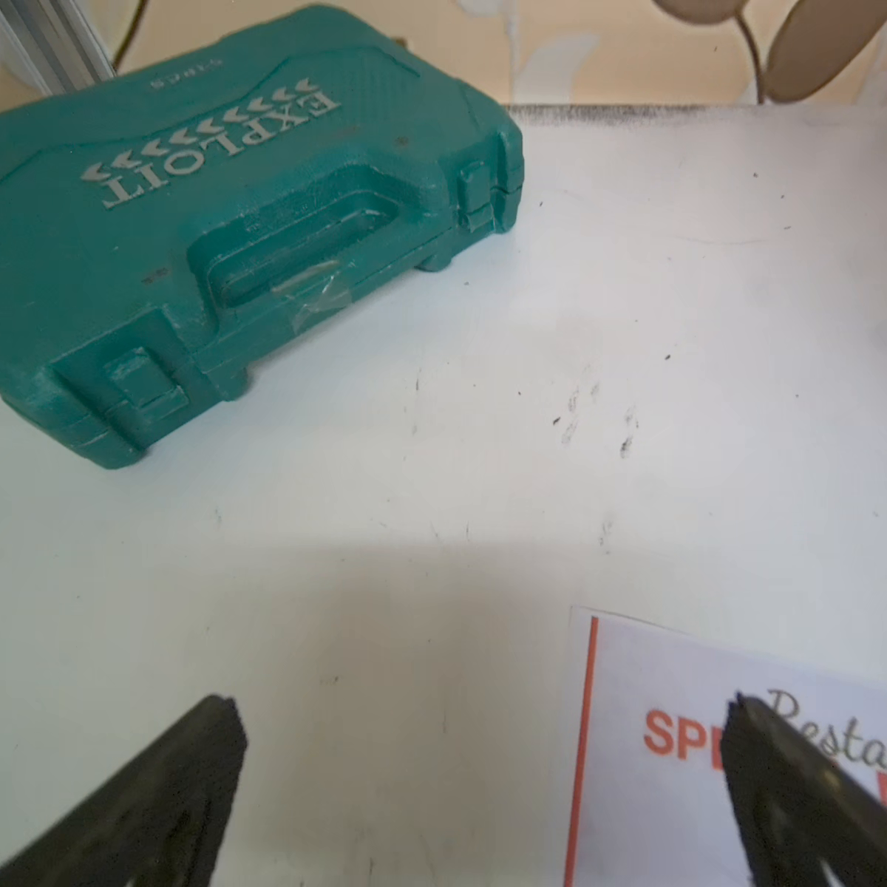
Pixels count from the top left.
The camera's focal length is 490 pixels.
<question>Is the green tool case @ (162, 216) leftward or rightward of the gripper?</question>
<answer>left</answer>
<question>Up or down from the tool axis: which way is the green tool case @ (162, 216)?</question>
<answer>up</answer>
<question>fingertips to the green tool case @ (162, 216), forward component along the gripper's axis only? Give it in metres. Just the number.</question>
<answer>0.158</answer>
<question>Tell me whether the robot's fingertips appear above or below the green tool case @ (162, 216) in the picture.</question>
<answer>below</answer>
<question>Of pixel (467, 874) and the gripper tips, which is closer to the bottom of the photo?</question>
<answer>pixel (467, 874)</answer>
